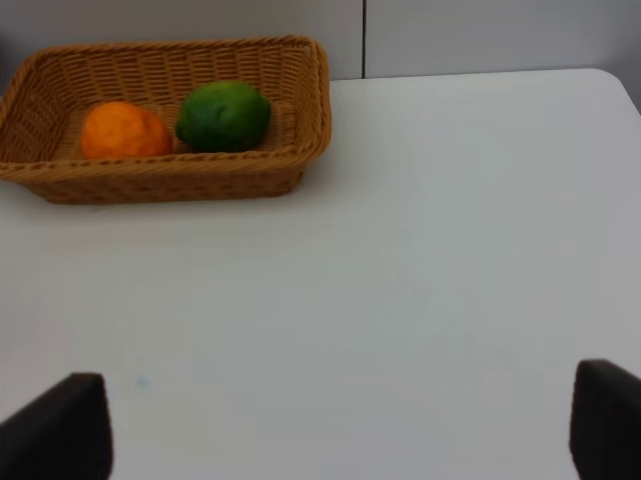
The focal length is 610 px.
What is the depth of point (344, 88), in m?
0.67
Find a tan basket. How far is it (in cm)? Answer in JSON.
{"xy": [61, 82], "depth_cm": 62.9}
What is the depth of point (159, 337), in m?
0.45
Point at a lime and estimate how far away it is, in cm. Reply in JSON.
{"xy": [223, 117], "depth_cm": 54.3}
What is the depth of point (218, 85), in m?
0.56
